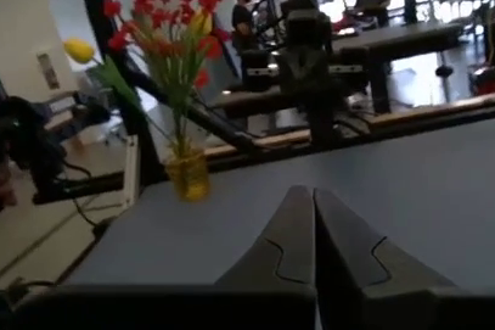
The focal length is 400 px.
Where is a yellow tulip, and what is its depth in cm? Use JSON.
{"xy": [80, 50], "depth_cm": 60.8}
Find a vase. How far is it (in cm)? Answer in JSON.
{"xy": [186, 168], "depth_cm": 67.2}
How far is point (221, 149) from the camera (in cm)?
84.9
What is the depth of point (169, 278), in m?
0.462
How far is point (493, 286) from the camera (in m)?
0.335
